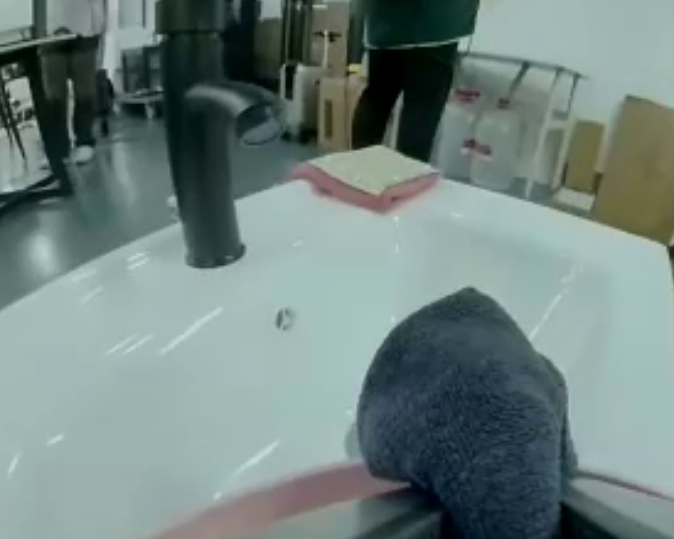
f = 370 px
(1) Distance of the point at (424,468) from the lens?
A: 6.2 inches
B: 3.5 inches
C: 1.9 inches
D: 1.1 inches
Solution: B
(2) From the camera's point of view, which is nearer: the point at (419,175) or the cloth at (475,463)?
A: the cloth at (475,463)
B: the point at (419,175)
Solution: A
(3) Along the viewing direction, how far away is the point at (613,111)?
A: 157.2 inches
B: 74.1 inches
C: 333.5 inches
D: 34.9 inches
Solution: B
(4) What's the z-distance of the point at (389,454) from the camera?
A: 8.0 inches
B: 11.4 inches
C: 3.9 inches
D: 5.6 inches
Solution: C
